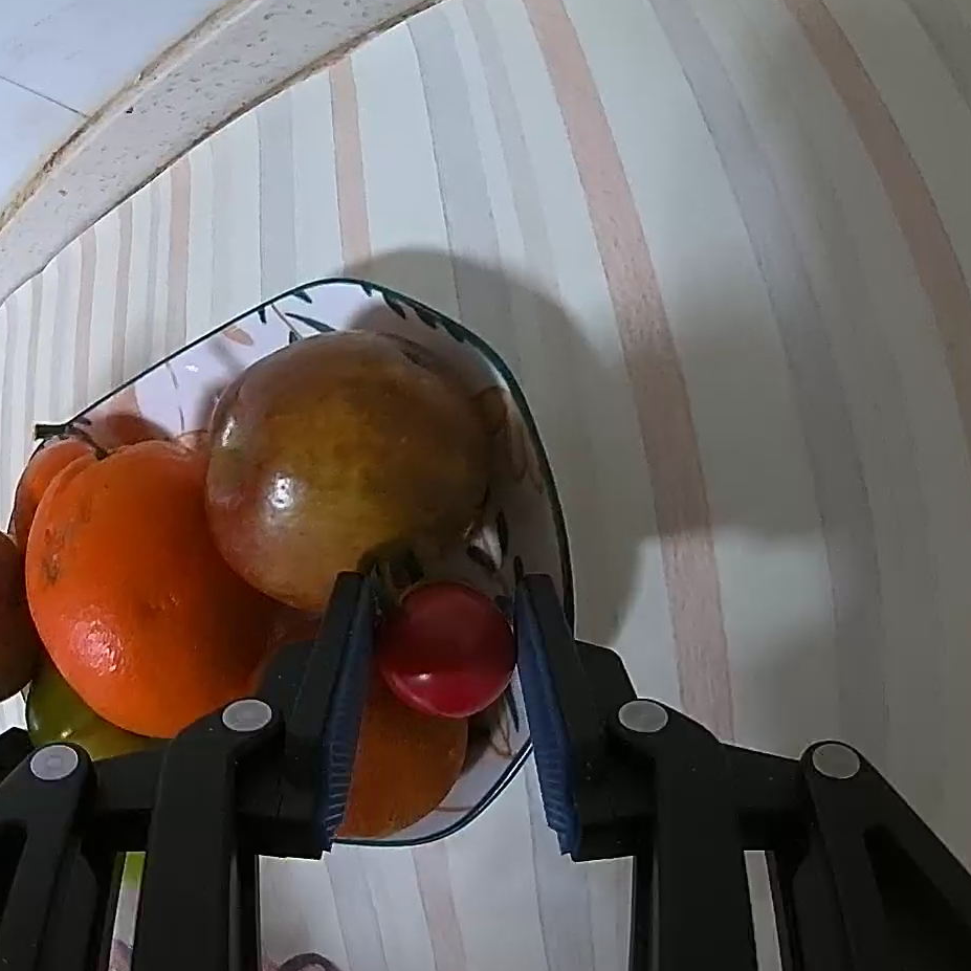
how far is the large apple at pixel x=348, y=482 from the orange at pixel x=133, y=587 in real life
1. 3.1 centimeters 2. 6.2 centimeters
2
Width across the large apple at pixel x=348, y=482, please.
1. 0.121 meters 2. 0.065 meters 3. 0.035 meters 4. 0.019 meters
2
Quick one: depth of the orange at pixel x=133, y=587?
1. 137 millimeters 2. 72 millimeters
1
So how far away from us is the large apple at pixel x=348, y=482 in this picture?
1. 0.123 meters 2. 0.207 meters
1
